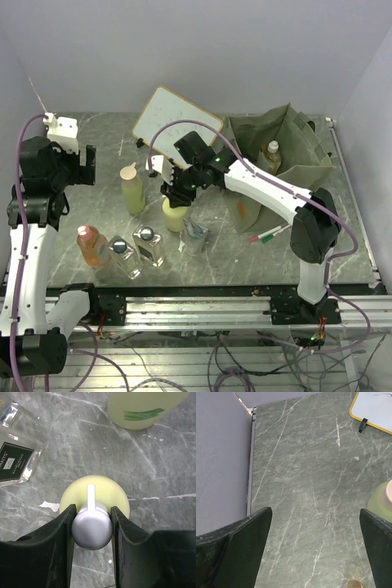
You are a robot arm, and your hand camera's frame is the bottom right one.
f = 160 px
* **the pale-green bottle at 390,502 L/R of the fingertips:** right
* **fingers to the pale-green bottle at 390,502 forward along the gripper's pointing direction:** 6.1 cm
